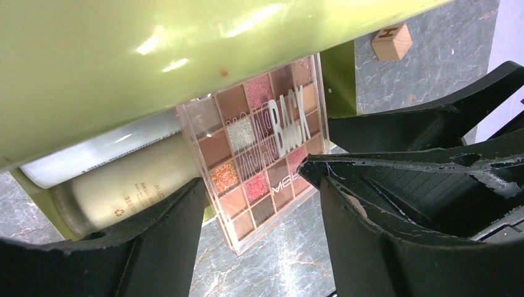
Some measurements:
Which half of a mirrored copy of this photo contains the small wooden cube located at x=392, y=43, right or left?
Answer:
Left
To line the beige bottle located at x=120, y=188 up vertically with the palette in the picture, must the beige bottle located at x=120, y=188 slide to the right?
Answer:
Yes
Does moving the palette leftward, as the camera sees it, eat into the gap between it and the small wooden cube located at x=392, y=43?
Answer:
No
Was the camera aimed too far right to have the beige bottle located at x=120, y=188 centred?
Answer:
Yes
